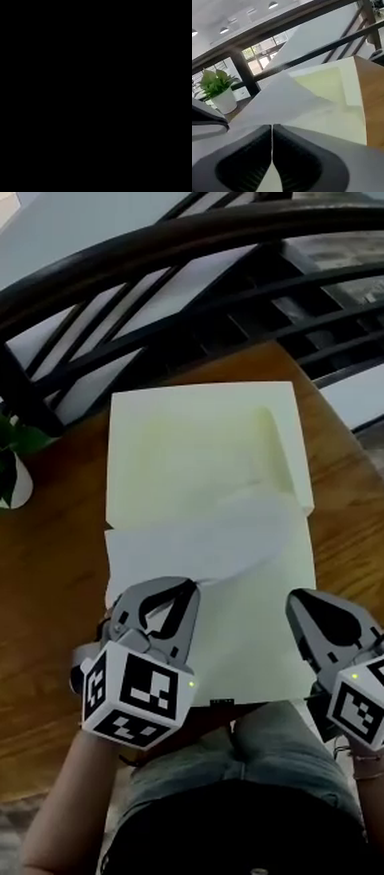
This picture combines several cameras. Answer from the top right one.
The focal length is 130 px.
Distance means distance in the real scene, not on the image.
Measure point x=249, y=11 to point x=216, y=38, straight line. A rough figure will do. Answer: Just about 206 cm.
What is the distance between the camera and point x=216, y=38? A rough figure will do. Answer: 520 cm or so.
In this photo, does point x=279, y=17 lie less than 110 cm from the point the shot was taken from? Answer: Yes.
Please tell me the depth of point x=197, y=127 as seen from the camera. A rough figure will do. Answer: 15 cm or so.
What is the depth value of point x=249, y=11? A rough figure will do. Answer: 478 cm.
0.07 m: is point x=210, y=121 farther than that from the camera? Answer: Yes.
